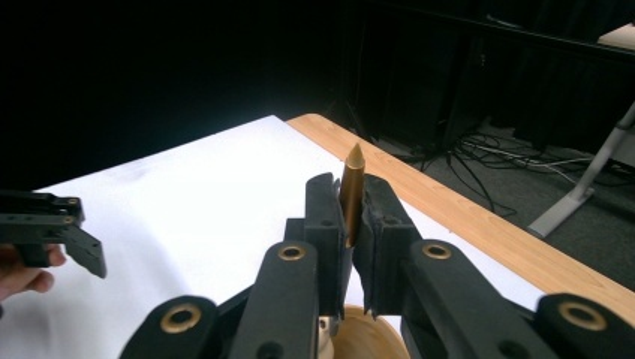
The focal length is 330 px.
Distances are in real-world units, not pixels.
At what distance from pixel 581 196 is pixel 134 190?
1.715 meters

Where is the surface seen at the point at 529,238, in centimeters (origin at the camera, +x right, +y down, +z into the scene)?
(27.8, 7.8, 42.4)

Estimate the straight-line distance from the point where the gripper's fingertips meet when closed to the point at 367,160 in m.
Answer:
0.457

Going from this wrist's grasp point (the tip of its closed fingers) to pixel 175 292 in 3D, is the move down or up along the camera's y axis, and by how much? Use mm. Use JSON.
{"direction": "down", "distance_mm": 110}

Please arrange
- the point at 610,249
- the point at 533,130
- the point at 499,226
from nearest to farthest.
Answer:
the point at 499,226, the point at 610,249, the point at 533,130

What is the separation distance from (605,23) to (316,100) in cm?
133.2

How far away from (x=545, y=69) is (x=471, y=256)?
1.742m

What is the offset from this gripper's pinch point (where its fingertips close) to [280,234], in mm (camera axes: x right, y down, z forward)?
(-53, 61, 288)

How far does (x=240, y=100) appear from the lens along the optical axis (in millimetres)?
1169

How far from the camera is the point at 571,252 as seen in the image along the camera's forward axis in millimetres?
1247

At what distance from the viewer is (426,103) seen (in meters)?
1.556

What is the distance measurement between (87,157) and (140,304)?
741 millimetres

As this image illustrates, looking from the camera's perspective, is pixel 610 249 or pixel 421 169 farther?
pixel 421 169

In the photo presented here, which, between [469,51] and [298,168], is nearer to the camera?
[298,168]

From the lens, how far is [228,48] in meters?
1.048

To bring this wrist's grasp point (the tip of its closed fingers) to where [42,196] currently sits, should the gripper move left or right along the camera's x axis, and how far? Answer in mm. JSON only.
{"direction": "left", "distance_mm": 217}

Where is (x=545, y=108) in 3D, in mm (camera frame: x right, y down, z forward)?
(1206, -373, 1702)

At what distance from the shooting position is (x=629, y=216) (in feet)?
4.644

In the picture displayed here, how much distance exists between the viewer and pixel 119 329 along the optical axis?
0.300 meters

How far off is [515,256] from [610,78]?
1643 millimetres

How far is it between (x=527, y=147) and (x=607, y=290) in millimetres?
1769

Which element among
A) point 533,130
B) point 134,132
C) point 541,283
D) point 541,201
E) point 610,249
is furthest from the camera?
point 533,130

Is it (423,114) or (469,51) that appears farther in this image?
(423,114)

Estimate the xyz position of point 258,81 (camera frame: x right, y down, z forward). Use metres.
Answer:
(-0.215, -0.359, 1.193)

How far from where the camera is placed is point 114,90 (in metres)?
0.858

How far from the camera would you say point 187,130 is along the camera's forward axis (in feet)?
3.496

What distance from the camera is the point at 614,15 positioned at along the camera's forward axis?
141.7cm
